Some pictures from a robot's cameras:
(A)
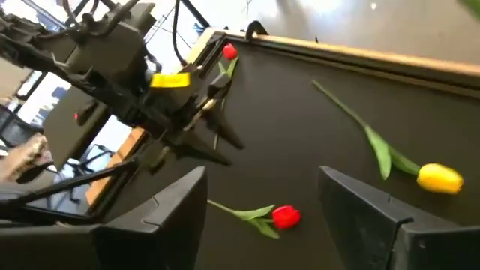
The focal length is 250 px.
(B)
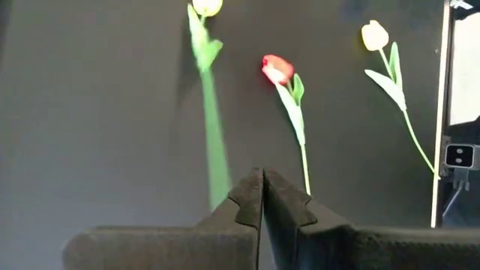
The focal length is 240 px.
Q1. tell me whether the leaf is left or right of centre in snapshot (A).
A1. Right.

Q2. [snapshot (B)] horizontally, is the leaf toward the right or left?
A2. Right.

